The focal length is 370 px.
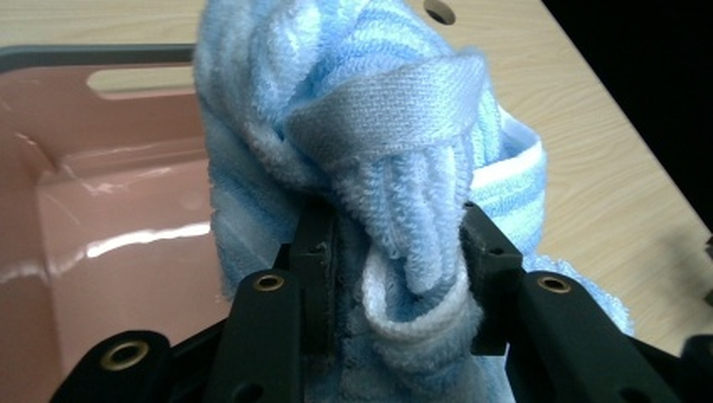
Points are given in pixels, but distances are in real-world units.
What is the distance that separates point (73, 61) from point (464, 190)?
8.52 inches

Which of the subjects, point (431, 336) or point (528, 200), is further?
point (528, 200)

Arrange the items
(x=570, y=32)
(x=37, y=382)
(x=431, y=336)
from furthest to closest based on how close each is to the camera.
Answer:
(x=570, y=32) → (x=37, y=382) → (x=431, y=336)

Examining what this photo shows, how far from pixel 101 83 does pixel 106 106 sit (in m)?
0.079

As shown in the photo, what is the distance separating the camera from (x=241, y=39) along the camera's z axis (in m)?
0.097

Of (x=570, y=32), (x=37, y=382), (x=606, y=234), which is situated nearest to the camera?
(x=37, y=382)

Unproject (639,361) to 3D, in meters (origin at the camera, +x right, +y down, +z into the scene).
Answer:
(0.041, 0.023, 0.053)

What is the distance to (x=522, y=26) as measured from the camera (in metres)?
0.559

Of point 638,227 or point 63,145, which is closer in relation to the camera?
point 63,145

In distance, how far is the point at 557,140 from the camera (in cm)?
47.2

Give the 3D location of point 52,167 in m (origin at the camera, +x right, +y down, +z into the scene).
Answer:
(-0.202, -0.023, 0.240)

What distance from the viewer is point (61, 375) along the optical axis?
0.205m

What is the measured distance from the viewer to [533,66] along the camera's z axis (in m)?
0.525

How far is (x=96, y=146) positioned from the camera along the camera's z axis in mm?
250

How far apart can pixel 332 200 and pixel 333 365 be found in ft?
0.136

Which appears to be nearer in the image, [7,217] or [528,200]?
[528,200]

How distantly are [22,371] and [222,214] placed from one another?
162mm

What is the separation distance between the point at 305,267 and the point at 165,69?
30.4 centimetres

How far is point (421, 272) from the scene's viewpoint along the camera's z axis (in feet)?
0.256

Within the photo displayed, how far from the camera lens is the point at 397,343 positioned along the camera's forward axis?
0.251 feet

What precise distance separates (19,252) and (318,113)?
22.0 cm

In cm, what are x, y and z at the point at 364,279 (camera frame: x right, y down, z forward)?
(0.2, 1.7, 8.2)

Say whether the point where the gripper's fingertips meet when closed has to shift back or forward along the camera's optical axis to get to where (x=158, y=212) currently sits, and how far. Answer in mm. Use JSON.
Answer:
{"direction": "forward", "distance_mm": 143}

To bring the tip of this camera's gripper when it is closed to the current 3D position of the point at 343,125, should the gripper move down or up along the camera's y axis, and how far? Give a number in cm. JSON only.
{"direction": "up", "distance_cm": 2.4}

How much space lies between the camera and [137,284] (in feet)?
0.765

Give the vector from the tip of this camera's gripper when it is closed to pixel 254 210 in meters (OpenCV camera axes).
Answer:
(-0.042, -0.005, 0.002)

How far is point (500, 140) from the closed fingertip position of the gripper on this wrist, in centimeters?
4.9
